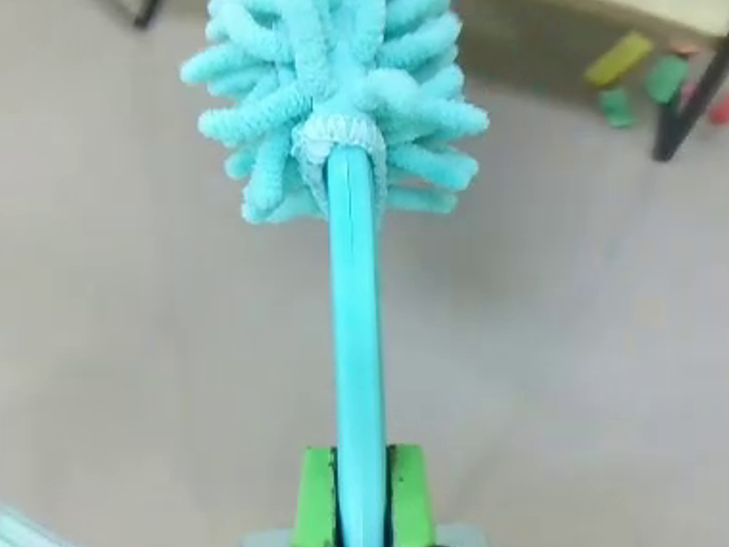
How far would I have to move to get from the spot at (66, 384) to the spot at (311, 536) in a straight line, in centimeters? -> 42.0 centimeters
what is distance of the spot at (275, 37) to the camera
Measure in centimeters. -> 14.6 centimeters
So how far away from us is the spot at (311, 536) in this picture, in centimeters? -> 11.3 centimeters
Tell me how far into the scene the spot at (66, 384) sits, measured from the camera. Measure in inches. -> 18.7 inches
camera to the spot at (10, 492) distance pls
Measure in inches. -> 18.5 inches
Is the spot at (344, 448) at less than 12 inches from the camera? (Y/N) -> Y
